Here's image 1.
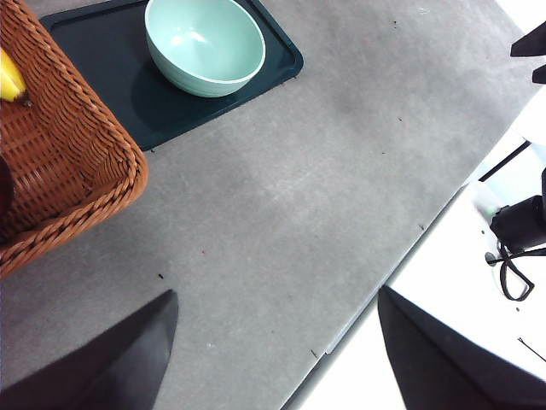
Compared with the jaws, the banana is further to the left in the image.
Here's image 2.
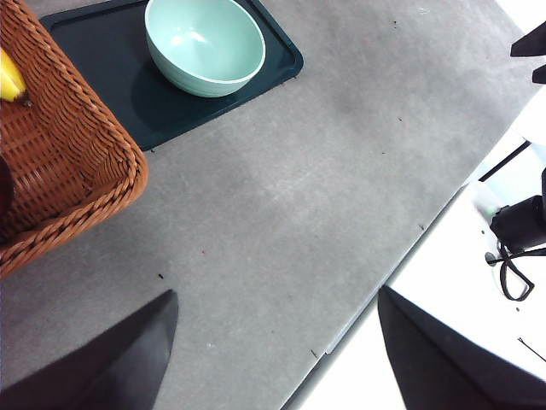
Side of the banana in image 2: left.
